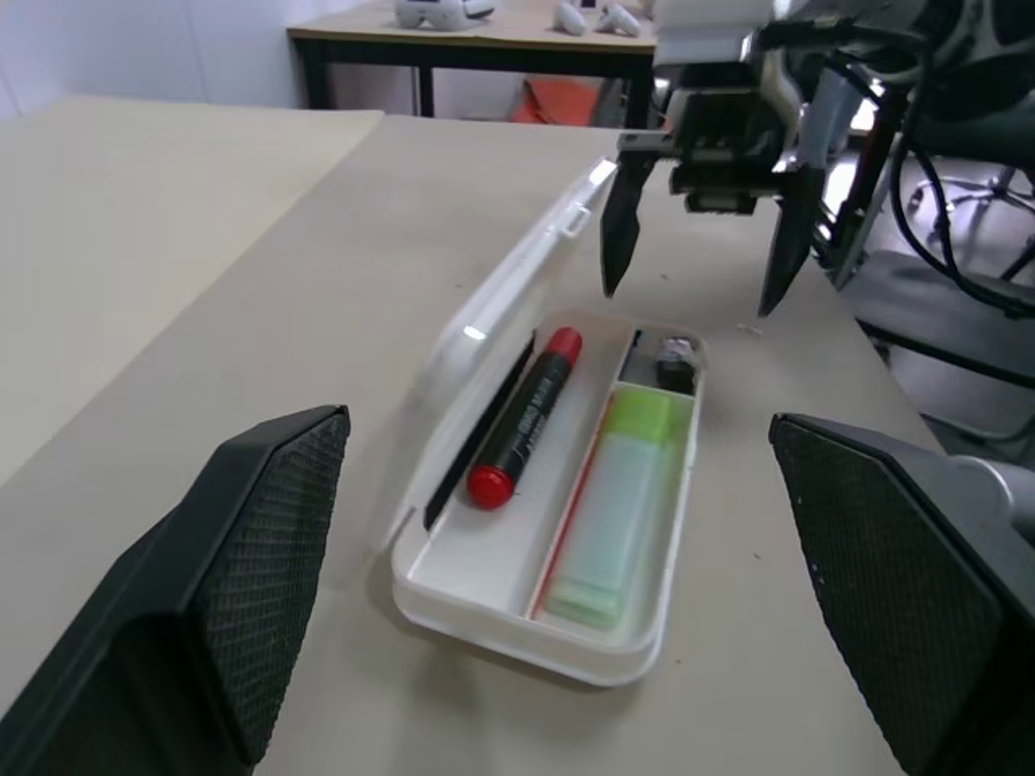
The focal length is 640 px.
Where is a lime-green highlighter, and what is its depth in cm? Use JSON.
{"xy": [591, 577], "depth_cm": 20.7}
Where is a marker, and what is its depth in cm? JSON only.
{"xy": [502, 461], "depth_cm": 24.1}
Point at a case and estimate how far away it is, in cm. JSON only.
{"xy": [469, 566], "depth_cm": 21.2}
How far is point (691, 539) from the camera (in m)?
0.231
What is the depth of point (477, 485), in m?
0.235
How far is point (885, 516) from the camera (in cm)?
7.3
